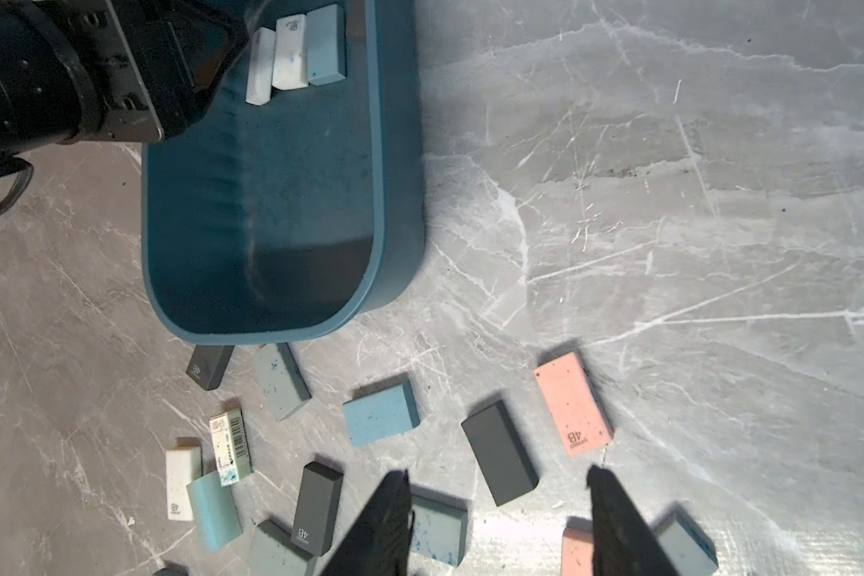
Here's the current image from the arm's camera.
1. With y measured upward from the image's bottom edge, is the y of the grey eraser located at (323, 480) greater than the y of the pink eraser located at (561, 377)?
no
2. Which object has less sideways clearance from the picture's right border, the grey eraser located at (323, 480) or the pink eraser located at (561, 377)?
the pink eraser
3. Coming at the pink eraser located at (561, 377) from the side opposite the grey eraser located at (323, 480): is that the right or left in the camera image?
right
